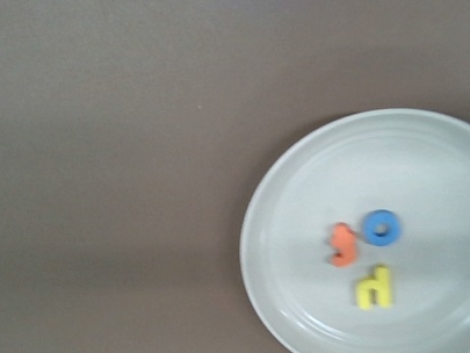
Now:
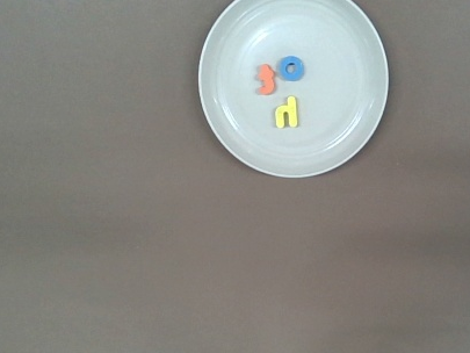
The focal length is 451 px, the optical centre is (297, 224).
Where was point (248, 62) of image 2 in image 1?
[314, 218]
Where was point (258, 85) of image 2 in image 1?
[329, 251]
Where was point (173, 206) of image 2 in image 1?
out of view
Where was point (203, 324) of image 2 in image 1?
out of view
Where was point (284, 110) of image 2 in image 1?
[371, 287]
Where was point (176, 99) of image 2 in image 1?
[204, 266]
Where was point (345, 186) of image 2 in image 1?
out of view
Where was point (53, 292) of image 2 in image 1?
out of view
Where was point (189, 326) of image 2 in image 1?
out of view
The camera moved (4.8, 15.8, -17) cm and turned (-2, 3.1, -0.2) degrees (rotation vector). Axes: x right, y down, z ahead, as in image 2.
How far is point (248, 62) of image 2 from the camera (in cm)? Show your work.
Same point in image 1: (314, 218)
Lens distortion: small
Corrected for the turn = (314, 218) rotated by (2, -3.1, 0.2) degrees = (290, 202)
Disparity in y = 202 − 62 = 140 px
Pixels from centre = 202 − 224 = -22 px
Depth = (focal length × move down − pixels from centre × move ahead) / disparity = (451 × 15.8 − (-22) × (-17)) / 140 = (7125.8 − 374) / 140 = 6751.8 / 140 = 48.2 cm
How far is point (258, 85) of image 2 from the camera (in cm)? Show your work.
Same point in image 1: (329, 251)
Lens distortion: small
Corrected for the turn = (329, 251) rotated by (2, -3.1, 0.2) degrees = (304, 235)
Disparity in y = 235 − 85 = 150 px
Pixels from centre = 235 − 224 = 11 px
Depth = (focal length × move down − pixels from centre × move ahead) / disparity = (451 × 15.8 − 11 × (-17)) / 150 = (7125.8 − (-187)) / 150 = 7312.8 / 150 = 48.8 cm
